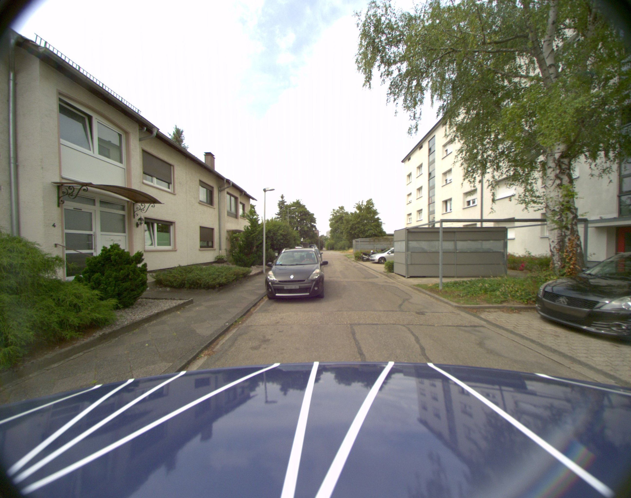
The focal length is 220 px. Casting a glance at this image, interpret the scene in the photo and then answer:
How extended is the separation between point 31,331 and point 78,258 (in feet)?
15.3

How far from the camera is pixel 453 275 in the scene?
32.7 ft

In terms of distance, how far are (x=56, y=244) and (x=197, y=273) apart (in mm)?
3327

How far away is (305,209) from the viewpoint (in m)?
47.3

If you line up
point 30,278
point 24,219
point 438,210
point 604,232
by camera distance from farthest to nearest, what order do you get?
point 438,210 → point 604,232 → point 24,219 → point 30,278

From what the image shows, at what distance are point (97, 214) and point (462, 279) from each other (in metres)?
14.0

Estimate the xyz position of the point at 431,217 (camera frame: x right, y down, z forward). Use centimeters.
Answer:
(1304, -392, 2529)

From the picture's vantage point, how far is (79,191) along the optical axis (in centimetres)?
606

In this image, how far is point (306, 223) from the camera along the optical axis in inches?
1822

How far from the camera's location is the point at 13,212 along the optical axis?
203 inches

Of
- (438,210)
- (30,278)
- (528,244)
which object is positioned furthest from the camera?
(438,210)

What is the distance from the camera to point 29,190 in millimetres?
5138

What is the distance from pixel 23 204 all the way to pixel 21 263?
392 cm

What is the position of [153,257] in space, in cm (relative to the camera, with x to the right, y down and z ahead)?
(-703, 26, 953)

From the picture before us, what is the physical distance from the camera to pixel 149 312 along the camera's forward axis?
16.3ft

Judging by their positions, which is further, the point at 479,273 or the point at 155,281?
the point at 479,273

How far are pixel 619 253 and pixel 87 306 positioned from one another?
56.2 ft

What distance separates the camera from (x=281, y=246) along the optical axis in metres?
25.5

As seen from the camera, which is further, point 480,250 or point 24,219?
point 480,250

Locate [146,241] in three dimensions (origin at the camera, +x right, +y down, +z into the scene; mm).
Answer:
(-7291, -410, 9481)

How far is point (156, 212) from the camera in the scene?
31.8ft

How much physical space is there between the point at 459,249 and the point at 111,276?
11732 millimetres

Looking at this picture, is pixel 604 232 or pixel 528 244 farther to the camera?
pixel 528 244
